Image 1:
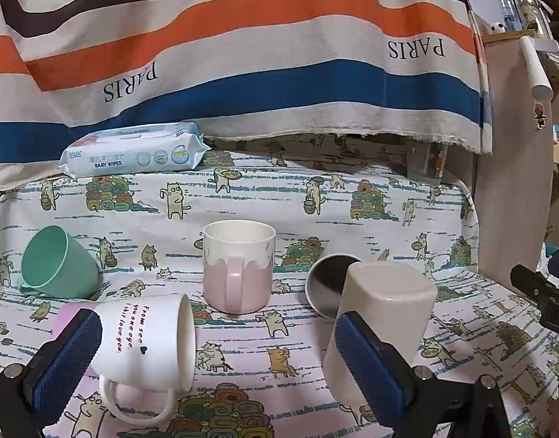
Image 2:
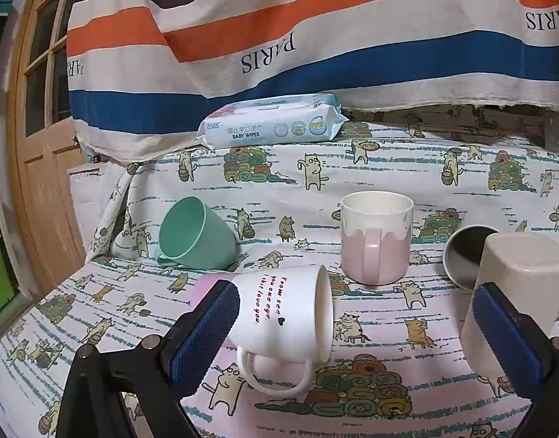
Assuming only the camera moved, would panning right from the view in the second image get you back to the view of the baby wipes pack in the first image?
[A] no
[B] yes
[B] yes
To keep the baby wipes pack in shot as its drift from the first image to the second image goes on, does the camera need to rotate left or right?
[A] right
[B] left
[A] right
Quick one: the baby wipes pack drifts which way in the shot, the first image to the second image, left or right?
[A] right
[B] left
[A] right
